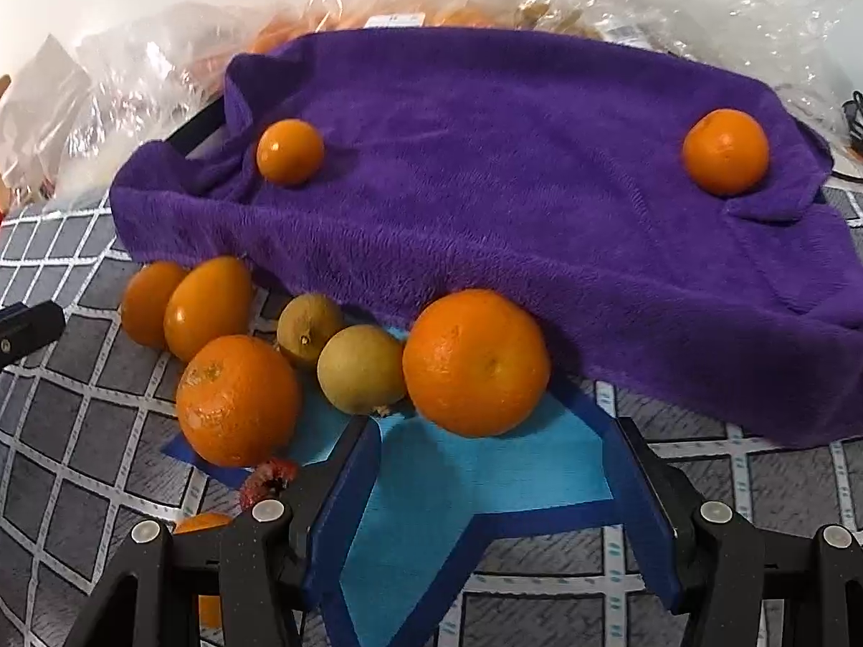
**Now determine: the large orange seen at (477, 365) or the purple towel, which is farther from the camera? Tell me briefly.**
The purple towel is further.

**Let's figure out how wide the large orange seen at (477, 365) is. Use millimetres. Tell me briefly.**
Around 38 mm, I'd say.

